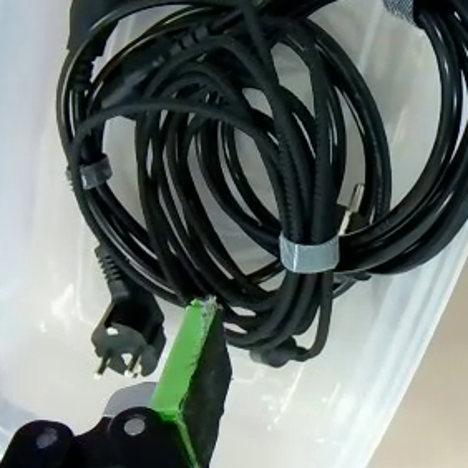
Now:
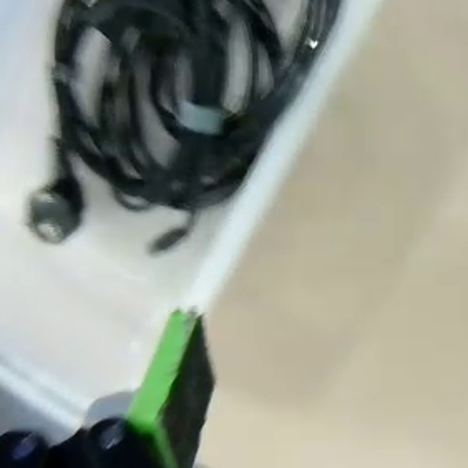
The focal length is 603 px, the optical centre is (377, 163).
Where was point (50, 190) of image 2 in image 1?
[116, 320]
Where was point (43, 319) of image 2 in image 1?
hidden
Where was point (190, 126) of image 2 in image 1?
[295, 263]
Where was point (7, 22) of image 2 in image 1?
out of view
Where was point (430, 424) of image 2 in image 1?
out of view
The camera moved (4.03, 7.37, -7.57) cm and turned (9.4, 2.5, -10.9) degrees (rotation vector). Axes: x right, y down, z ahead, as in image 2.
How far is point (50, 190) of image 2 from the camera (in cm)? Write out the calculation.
Match in image 1: (116, 320)
Lens distortion: too large to triangulate
Estimated depth ~ 32.4 cm
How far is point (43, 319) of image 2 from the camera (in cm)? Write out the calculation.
Match in image 1: hidden, so can't triangulate
Estimated depth ~ 34.0 cm
